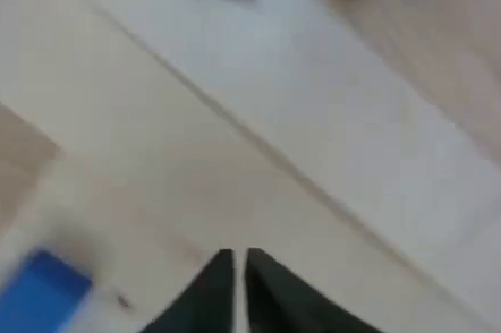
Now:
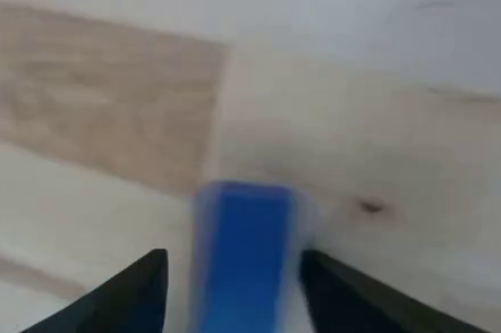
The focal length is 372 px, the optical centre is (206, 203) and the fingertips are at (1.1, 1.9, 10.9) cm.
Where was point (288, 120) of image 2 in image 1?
[89, 220]
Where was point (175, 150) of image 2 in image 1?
out of view
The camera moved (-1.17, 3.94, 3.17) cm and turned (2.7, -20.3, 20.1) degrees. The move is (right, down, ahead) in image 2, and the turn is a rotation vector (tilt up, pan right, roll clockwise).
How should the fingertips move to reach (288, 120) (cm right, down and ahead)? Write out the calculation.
Same point in image 1: (89, 220)
Lens distortion: small
Without the rotation = (89, 220) rotated by (-2.7, 20.3, -20.1) degrees = (237, 252)
Shift in y = 252 - 120 = 132 px
Pixels from centre = 252 - 203 = 49 px
Depth = (focal length * move down - pixels from centre * move ahead) / shift = (372 * 3.94 - 49 * 3.17) / 132 = (1465.68 - 155.33) / 132 = 1310.35 / 132 = 9.9 cm
Right of the camera = (x - centre x) * depth / focal length = (288 - 206) * 9.9 / 372 = 2.2 cm
Down from the camera = (y - centre y) * depth / focal length = (120 - 203) * 9.9 / 372 = -2.2 cm
From the fingertips = (right, down, depth) - fingertips = (2.2, -2.2, 9.9) - (1.1, 1.9, 10.9) = (1.1, -4.1, -1.0) cm
Between the fingers? no
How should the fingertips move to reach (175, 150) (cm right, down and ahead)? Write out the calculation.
Same point in image 1: out of view, so can't triangulate
Estimated depth ≈ 10.8 cm
Right of the camera = (x - centre x) * depth / focal length = (175 - 206) * 10.8 / 372 = -0.9 cm
Down from the camera = (y - centre y) * depth / focal length = (150 - 203) * 10.8 / 372 = -1.5 cm
From the fingertips = (right, down, depth) - fingertips = (-0.9, -1.5, 10.8) - (1.1, 1.9, 10.9) = (-2.0, -3.4, -0.1) cm
Between the fingers? no
